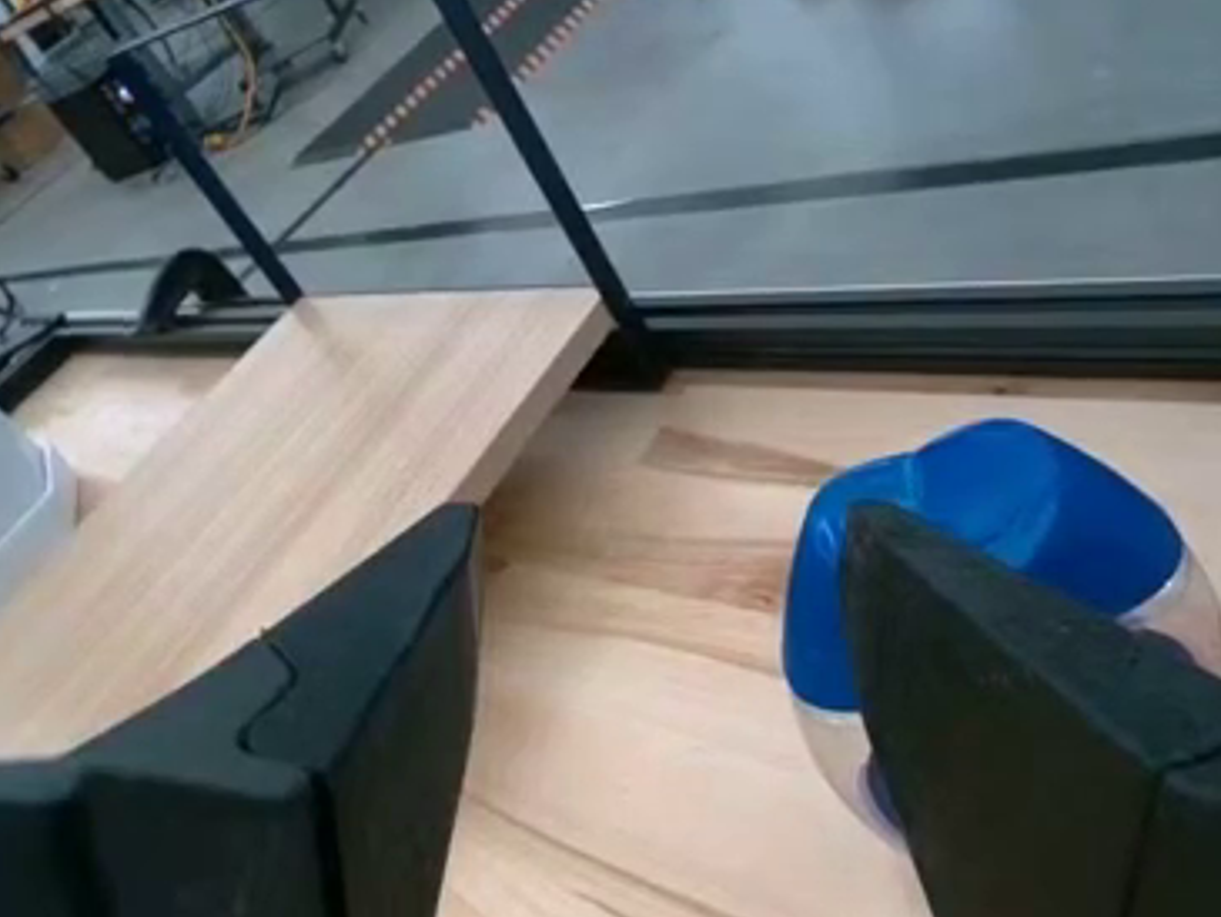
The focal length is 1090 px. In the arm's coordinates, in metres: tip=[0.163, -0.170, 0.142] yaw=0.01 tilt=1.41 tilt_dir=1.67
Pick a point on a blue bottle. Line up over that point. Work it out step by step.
Blue bottle: at (1105, 530)
Where the gripper would land: below the picture
Gap right in the picture ≈ 0.046 m
Gap up in the picture ≈ 0.045 m
Picture right, in the arm's axes = (cos(yaw), sin(yaw)) = (cos(0.01), sin(0.01)) = (1.000, 0.010)
Picture up, in the arm's axes = (-sin(yaw), cos(yaw)) = (-0.010, 1.000)
Move = gap right × picture right + gap up × picture up = 0.046 × (1.000, 0.010) + 0.045 × (-0.010, 1.000) = (0.046, 0.045) m
Goal = tip + move = (0.163, -0.170) + (0.046, 0.045) = (0.209, -0.125) m
Distance to move = √(0.046² + 0.045²) = 0.064 m
Already lined up (within 0.02 m)? 0.064 ≥ 0.02, so no
